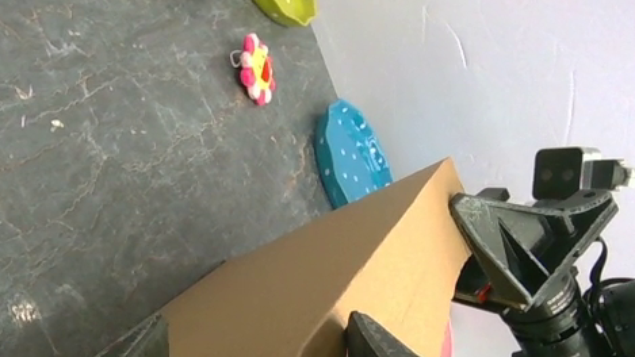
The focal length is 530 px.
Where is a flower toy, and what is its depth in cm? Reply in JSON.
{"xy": [252, 61], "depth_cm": 50.7}
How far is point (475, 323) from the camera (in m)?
0.79
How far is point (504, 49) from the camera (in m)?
0.66
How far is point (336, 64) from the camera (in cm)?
76.1
